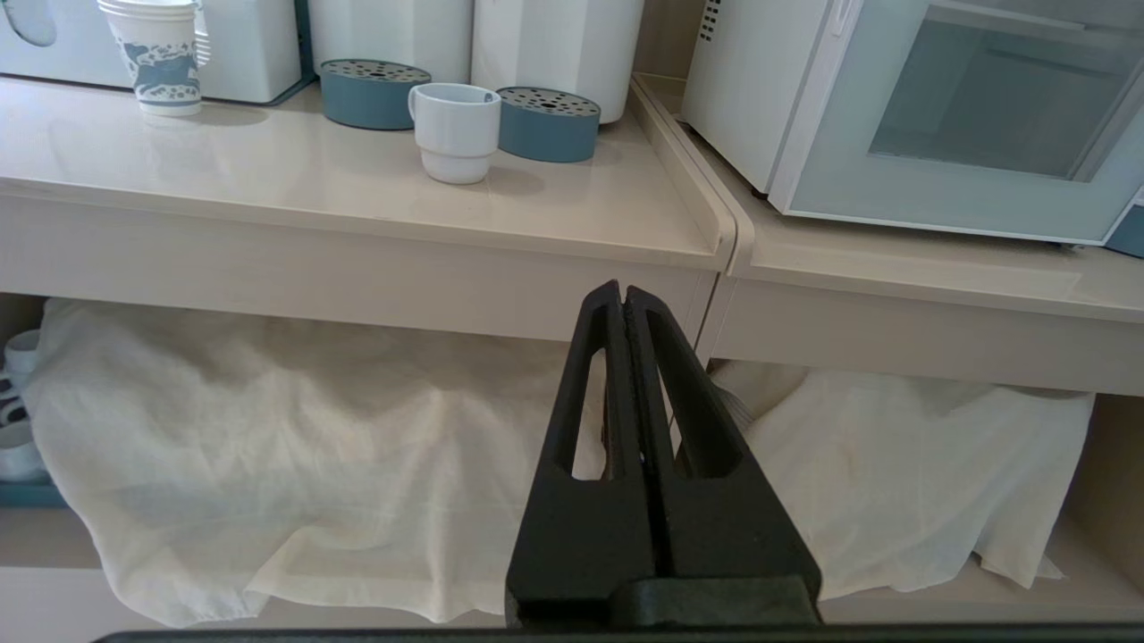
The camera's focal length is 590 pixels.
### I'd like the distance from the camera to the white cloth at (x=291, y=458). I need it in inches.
28.0 in

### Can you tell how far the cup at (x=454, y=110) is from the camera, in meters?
0.489 m

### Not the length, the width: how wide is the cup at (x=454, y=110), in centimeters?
7.1 cm

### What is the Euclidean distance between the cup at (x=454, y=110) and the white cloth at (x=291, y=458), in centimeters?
47.6 cm

